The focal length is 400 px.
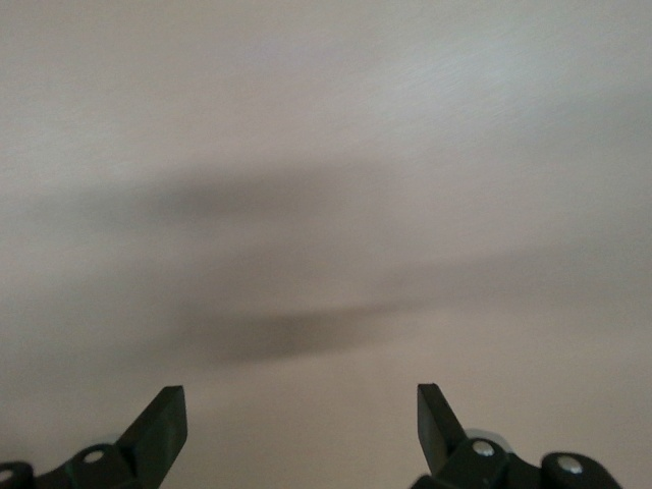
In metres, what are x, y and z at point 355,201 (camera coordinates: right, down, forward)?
(0.015, -0.026, 0.230)

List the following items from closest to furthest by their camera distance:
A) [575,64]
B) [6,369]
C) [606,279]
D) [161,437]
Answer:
1. [161,437]
2. [575,64]
3. [606,279]
4. [6,369]

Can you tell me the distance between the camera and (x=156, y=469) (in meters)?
0.12

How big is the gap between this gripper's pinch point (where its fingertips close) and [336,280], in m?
0.09

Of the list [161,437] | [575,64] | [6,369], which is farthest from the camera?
[6,369]

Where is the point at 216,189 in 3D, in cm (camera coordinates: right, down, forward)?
(-6.6, -3.3, 23.1)

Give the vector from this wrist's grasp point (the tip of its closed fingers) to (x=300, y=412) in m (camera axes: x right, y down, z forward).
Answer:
(-0.009, 0.054, 0.106)

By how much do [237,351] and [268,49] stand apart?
0.18 meters

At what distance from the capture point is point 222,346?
0.26 m

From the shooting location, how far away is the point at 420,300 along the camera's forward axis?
0.801 ft

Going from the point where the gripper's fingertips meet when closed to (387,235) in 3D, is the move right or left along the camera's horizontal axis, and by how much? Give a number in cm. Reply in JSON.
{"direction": "right", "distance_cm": 4.6}

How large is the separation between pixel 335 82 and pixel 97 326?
0.712 ft

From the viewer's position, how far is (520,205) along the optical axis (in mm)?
227

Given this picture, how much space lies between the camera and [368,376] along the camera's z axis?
26.0 cm

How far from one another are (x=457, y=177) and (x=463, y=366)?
122mm

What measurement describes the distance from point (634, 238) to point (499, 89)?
119 mm

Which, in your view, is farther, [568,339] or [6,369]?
[6,369]

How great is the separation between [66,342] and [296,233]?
17.6cm

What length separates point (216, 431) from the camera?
0.908 feet

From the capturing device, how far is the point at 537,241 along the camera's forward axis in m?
0.23

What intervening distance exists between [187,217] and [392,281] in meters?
0.13

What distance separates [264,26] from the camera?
206 millimetres

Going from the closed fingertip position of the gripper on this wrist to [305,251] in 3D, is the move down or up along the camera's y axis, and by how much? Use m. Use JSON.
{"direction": "up", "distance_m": 0.057}

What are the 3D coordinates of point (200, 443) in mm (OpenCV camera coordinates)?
(-92, 141, 280)

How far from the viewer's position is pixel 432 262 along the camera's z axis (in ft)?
0.78

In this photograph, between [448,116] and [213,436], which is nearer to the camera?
[448,116]

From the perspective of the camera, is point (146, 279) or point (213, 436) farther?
point (213, 436)
